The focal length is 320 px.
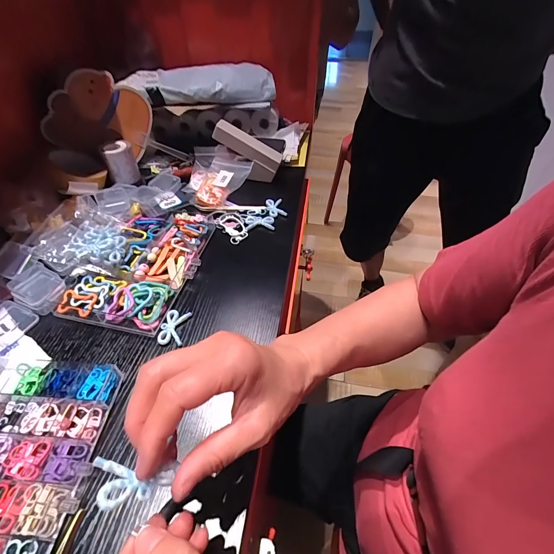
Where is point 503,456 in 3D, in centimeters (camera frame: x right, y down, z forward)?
(14.9, 11.8, 20.8)

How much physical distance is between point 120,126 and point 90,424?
51.9 centimetres

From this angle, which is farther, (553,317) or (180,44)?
(180,44)

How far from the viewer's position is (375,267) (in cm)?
117.4

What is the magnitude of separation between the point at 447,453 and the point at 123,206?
0.51 metres

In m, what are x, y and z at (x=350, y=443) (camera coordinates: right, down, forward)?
(0.112, 0.254, 0.485)

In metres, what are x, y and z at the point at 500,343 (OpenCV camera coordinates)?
(0.171, 0.051, 0.243)

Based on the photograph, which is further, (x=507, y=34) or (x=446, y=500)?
(x=507, y=34)

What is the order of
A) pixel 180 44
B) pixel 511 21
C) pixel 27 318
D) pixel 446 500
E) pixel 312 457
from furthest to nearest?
pixel 180 44
pixel 511 21
pixel 312 457
pixel 27 318
pixel 446 500

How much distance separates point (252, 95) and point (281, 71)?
0.548 ft

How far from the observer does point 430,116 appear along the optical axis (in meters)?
0.66

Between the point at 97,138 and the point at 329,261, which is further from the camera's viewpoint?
the point at 329,261

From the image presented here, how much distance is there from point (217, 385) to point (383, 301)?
0.23 meters

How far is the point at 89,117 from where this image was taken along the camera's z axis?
1.833 ft

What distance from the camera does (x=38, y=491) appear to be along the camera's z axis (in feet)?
0.86

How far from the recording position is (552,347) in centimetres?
19.8

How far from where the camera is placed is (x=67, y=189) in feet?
1.62

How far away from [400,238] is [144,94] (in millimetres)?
1274

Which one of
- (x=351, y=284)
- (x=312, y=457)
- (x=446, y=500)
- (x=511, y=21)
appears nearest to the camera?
(x=446, y=500)

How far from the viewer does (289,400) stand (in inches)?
9.12

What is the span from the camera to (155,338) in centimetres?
36.9

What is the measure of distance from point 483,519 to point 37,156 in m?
0.71

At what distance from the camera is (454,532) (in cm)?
22.8
